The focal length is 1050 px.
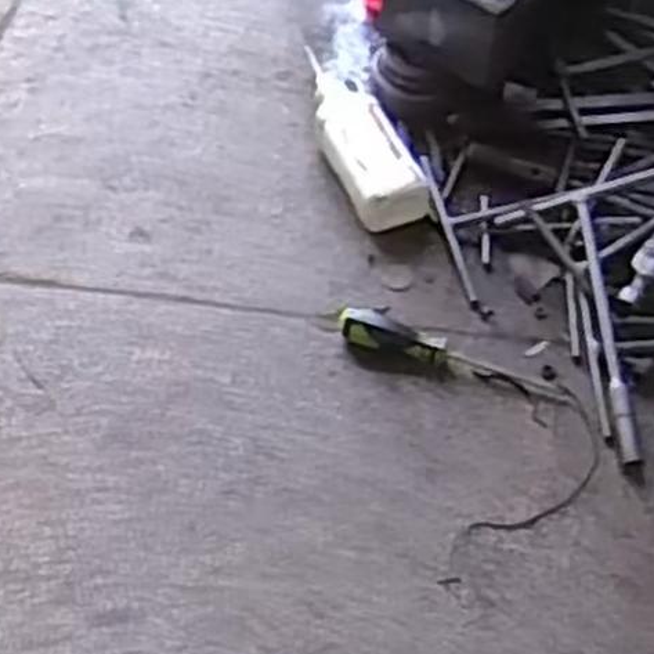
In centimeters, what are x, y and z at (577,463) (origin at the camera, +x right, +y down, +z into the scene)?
(23.7, 13.0, 98.7)

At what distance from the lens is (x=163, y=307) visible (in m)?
1.086

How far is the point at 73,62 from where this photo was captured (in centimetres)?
134.0

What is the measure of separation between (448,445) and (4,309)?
1.536 ft

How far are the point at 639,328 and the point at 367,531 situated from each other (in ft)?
1.168

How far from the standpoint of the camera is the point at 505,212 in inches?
45.08

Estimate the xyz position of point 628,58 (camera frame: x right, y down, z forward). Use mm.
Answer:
(356, -313, 1288)

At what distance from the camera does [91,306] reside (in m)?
1.087

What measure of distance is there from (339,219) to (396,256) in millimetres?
83

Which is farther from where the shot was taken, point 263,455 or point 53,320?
point 53,320

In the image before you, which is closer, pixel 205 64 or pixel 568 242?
pixel 568 242

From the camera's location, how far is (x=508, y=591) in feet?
2.942

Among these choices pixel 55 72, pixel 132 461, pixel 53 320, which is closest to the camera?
pixel 132 461

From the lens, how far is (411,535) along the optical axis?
3.036 ft

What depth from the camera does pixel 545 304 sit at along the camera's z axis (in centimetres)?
110.1

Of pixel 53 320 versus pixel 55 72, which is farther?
pixel 55 72

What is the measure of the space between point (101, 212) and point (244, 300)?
205 millimetres

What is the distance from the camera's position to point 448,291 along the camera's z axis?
110.9 centimetres

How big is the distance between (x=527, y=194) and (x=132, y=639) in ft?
2.136

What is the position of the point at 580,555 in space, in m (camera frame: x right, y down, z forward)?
(0.226, 0.204, 0.924)

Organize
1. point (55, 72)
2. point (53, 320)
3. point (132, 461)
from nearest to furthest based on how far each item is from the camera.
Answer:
point (132, 461) → point (53, 320) → point (55, 72)

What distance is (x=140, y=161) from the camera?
122.6cm

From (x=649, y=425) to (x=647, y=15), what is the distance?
0.560 m
